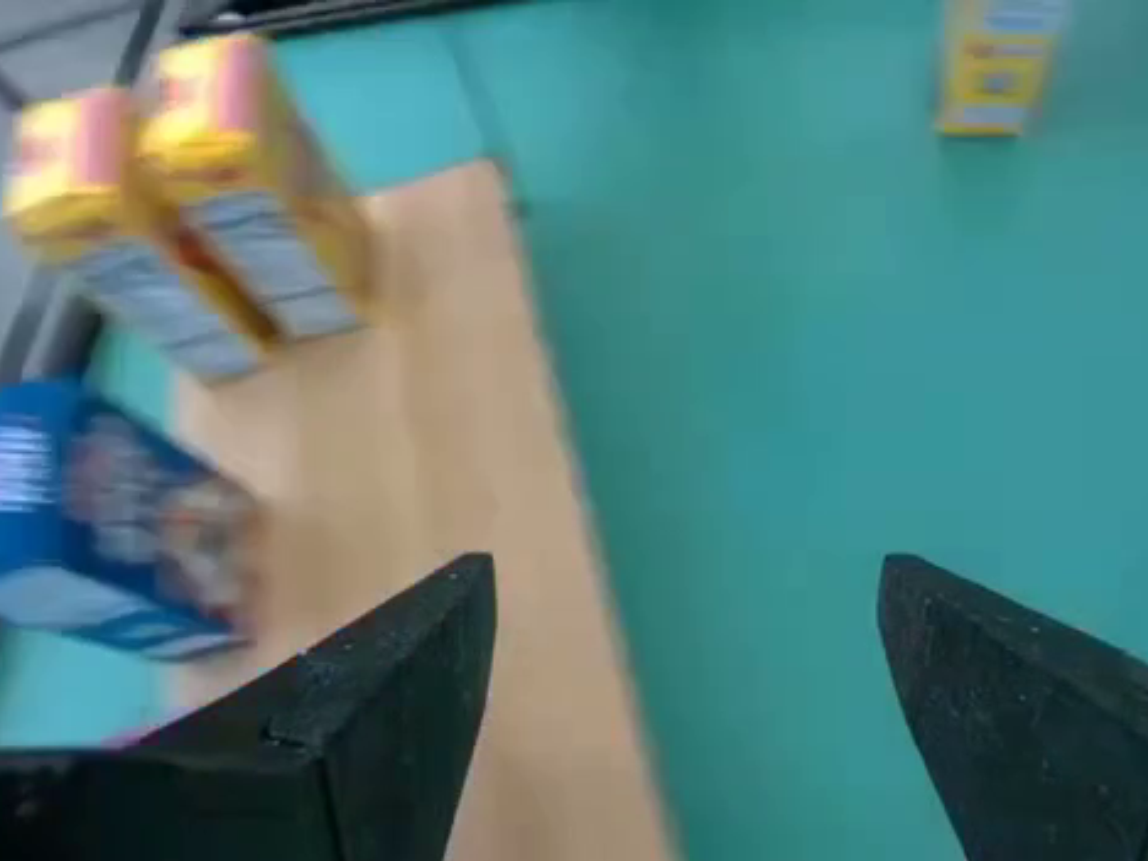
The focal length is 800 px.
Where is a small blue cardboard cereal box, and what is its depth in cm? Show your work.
Position in the image: (84, 538)
Opposite edges: (68, 631), (122, 409)
Size in the image = sqrt((122 - 68)^2 + (631 - 409)^2) = 228 px
Physical size: about 7.9 cm
Depth = focal length * physical size / size in the image = 800 * 7.9 / 228 = 27.7 cm
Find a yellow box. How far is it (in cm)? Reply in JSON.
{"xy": [89, 219], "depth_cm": 30.7}
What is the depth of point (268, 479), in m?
0.38
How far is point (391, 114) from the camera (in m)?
0.54
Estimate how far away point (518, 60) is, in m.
0.54
